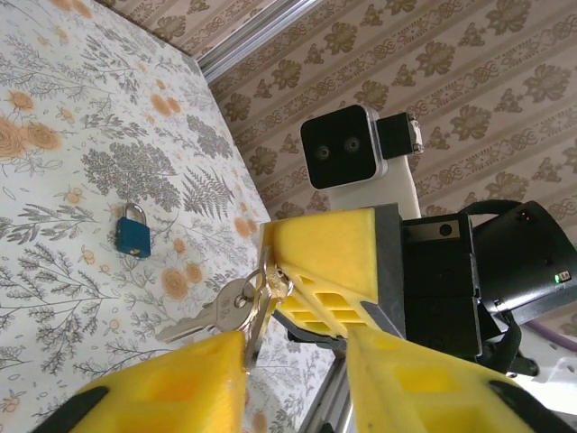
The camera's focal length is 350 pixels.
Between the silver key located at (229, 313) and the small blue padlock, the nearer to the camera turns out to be the silver key.
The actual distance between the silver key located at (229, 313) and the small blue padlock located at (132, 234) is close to 29.6 centimetres.
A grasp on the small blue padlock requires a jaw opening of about 3.4 centimetres.
